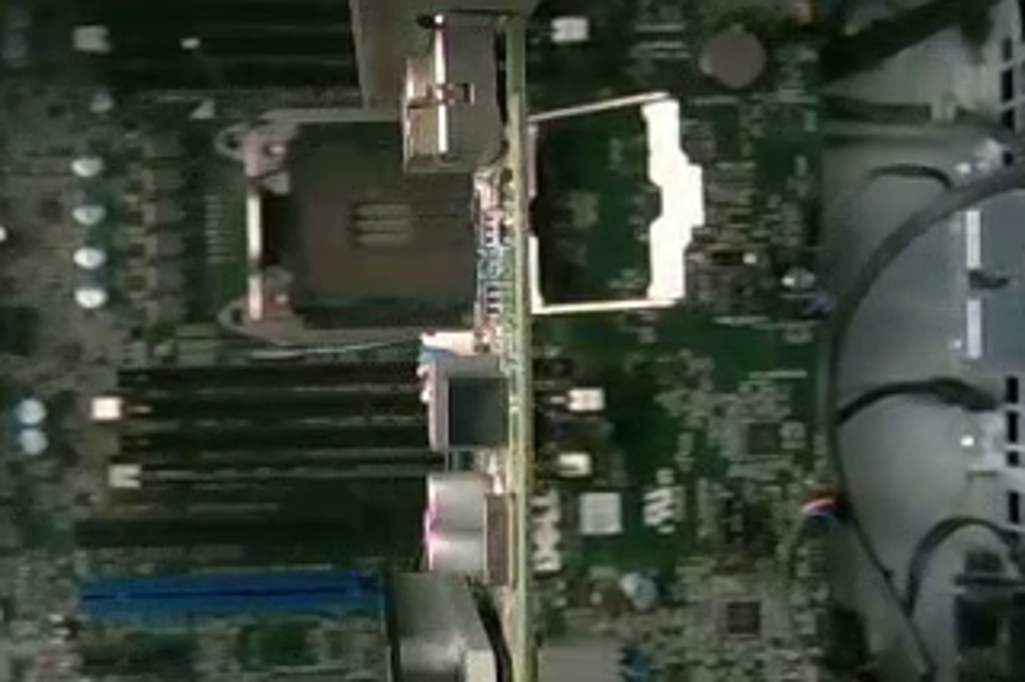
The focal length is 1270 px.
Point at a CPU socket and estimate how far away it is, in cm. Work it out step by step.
Location: (357, 244)
Edges: (352, 113), (352, 337)
Span in pixels = 337 - 113 = 224 px
Physical span: about 7.1 cm
Distance = focal length * physical span / span in pixels = 1270 * 7.1 / 224 = 40.3 cm
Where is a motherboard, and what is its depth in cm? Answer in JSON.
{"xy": [180, 308], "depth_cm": 39.9}
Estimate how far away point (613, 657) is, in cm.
40.6
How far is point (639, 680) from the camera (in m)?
0.41
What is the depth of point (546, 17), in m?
0.40
